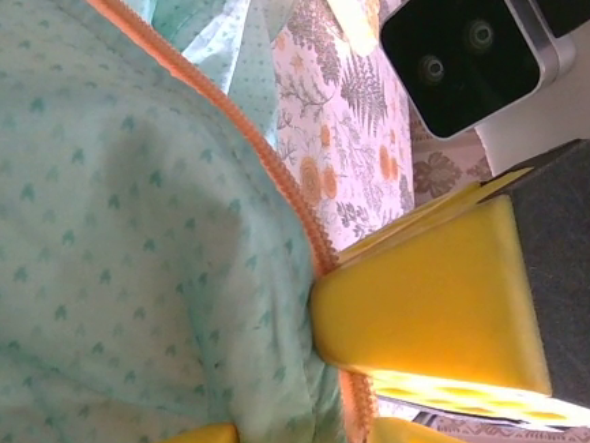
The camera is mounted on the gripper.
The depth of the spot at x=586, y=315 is 9.1 cm.
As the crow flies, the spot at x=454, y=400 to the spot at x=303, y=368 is 3.2 cm.
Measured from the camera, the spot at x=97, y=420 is 9.6 cm away.
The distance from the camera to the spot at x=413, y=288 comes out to 9.0 cm.
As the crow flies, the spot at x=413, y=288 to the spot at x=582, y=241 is 3.5 cm.
